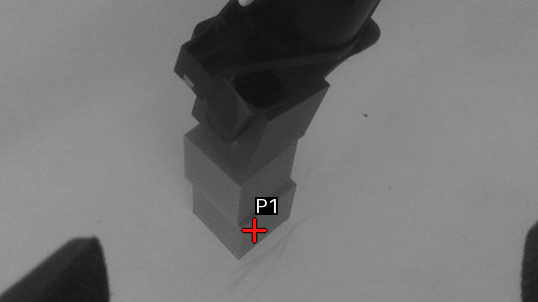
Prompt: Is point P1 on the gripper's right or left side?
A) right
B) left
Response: B

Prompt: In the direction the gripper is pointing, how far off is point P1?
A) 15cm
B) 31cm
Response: B

